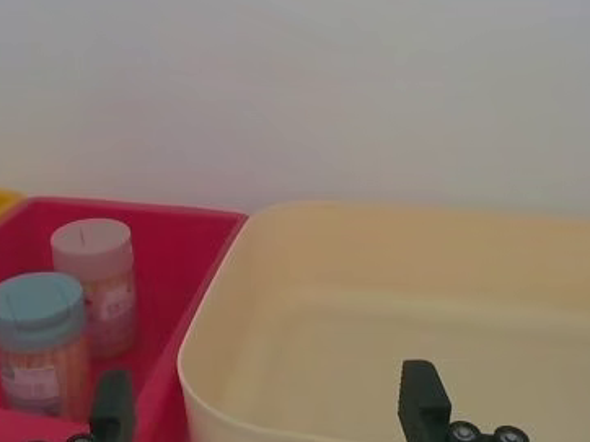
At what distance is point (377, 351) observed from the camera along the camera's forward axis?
1.438 feet

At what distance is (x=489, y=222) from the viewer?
47.1cm

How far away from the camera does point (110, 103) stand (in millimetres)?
521

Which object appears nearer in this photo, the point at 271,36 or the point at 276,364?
the point at 276,364

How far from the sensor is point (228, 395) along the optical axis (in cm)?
38.4

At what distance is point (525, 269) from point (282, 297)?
176 millimetres

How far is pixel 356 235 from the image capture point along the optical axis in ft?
1.574

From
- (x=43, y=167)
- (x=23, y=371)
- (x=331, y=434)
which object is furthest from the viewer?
(x=43, y=167)

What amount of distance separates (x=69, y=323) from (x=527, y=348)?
30.5 centimetres

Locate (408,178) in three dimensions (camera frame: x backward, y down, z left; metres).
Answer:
(-0.522, -0.033, -0.089)

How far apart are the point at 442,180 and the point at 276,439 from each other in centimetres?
31.6

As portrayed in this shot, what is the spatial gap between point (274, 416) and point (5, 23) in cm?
37.6

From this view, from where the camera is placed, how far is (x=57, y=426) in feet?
0.840

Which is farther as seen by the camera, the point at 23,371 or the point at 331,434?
the point at 331,434

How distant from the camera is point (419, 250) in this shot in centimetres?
48.0

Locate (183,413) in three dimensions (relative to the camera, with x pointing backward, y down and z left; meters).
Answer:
(-0.334, 0.102, 0.059)

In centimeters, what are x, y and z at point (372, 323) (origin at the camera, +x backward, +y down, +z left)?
(-46.7, 7.4, -5.5)

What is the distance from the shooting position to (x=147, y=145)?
53.2 centimetres

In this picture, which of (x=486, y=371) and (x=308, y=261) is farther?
(x=308, y=261)

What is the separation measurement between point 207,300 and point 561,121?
1.014ft

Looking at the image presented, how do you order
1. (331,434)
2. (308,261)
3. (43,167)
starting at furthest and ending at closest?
1. (43,167)
2. (308,261)
3. (331,434)

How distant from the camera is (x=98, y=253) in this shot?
0.377 meters

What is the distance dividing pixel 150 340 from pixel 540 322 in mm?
279
